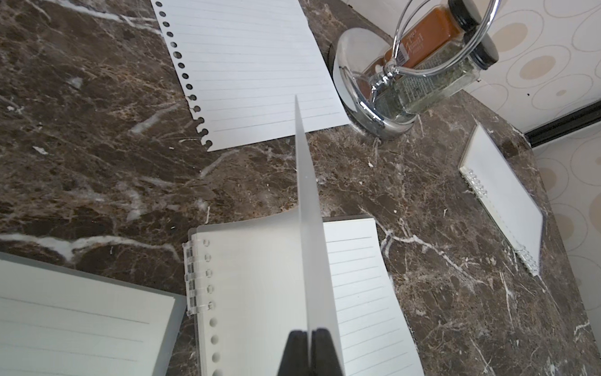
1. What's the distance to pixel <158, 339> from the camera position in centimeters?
18.0 centimeters.
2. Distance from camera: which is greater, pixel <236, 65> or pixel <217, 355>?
Pixel <236, 65>.
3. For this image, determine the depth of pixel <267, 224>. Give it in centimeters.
24.2 centimeters.
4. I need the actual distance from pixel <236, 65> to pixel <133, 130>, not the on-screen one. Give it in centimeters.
11.2 centimeters.
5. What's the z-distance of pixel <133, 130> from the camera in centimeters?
21.1 centimeters.
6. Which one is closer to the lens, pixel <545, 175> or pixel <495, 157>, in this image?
Pixel <495, 157>.
